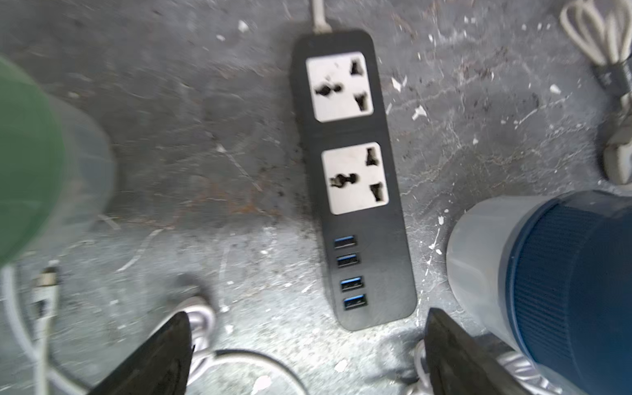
**Question:** From the camera, how far is the black power strip at (354, 178)? Measure in millimeters. Number only.
**Answer:** 157

**Question:** Is pixel (186, 299) further back in the scene than pixel (530, 163)?
**Answer:** No

**Question:** For this image, determine the depth of pixel (270, 172). Measure in millimeters. Number only.
**Answer:** 178

**Question:** Distance of pixel (120, 264) from the lens? Measure in millimeters. Number only.
**Answer:** 166

**Question:** how far away is pixel (47, 9) from the camera in this shot
Measure in millimeters. Number only.
**Answer:** 156

